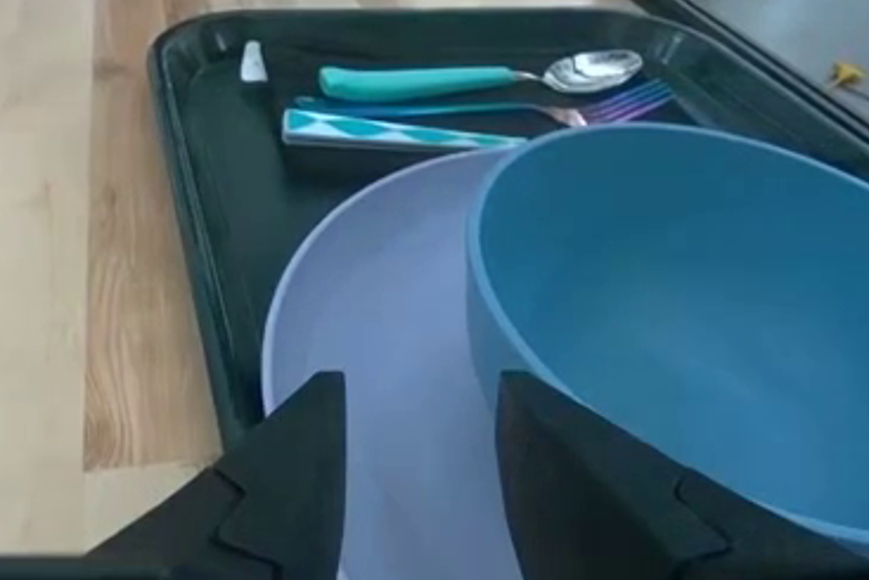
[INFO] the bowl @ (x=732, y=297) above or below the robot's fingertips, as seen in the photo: above
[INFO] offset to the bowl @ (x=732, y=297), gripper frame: right 5.0 in; down 2.0 in; forward 6.3 in
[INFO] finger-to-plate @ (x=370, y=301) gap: 7.1 in
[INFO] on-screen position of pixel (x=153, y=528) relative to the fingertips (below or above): below
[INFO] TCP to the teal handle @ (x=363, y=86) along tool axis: 12.7 in
